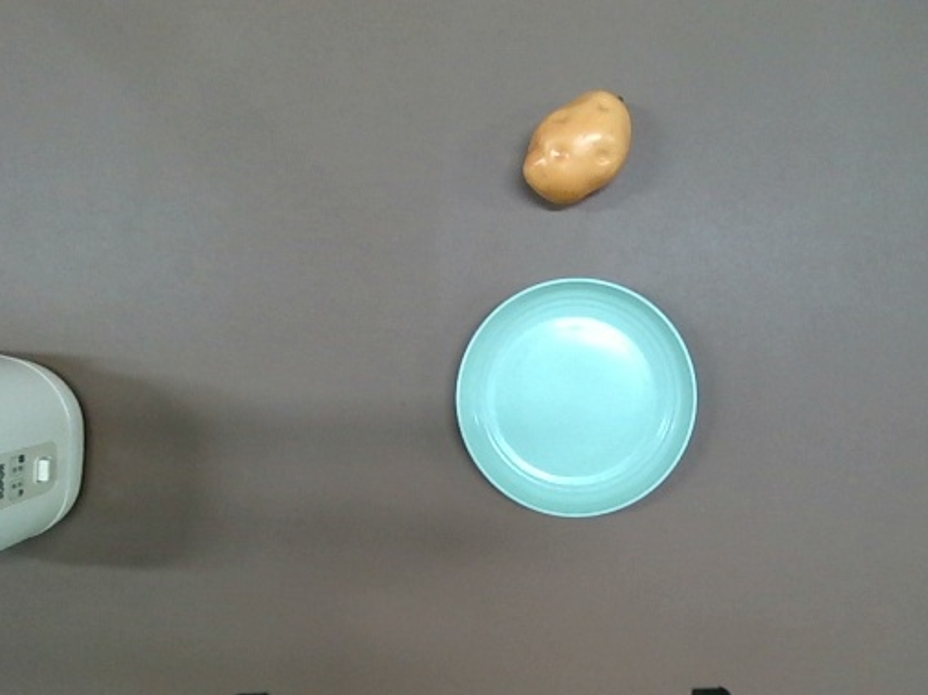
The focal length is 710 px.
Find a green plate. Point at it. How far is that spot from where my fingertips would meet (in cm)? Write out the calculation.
Where the fingertips would meet: at (490, 684), depth ≈ 15.5 cm
Green plate: at (576, 386), depth ≈ 59.7 cm
Ahead = object depth - fingertip depth = 59.7 - 15.5 = 44.2 cm
Right of the fingertips ≈ 4.5 cm
Down from the fingertips ≈ -10.0 cm
Distance = sqrt(ahead^2 + right^2 + down^2) = sqrt(44.2^2 + 4.5^2 + (-10.0)^2) = 45.5 cm
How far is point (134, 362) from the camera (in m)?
0.614
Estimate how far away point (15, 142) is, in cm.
58.8
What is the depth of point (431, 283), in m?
0.596
